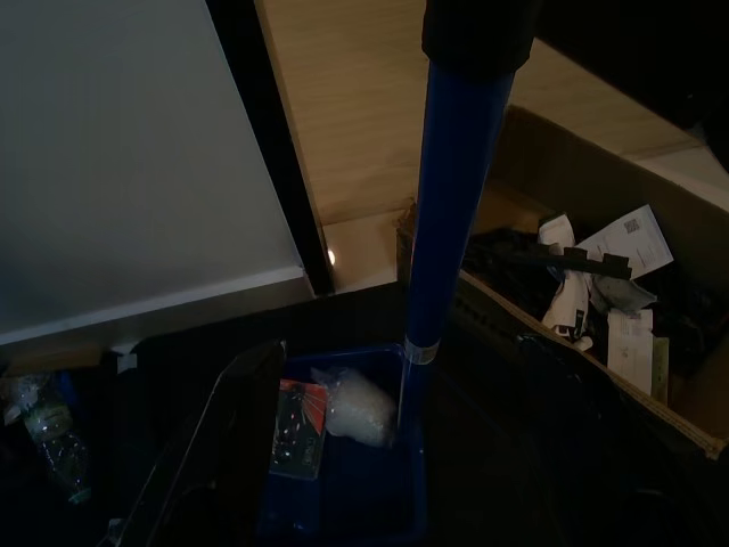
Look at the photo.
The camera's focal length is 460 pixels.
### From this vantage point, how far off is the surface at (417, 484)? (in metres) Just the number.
0.521

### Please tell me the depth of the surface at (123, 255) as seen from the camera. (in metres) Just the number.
0.550

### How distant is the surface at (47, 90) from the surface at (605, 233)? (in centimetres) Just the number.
64.5

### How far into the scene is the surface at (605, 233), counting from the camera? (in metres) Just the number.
0.634

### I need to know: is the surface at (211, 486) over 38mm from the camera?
yes

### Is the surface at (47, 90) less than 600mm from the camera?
yes

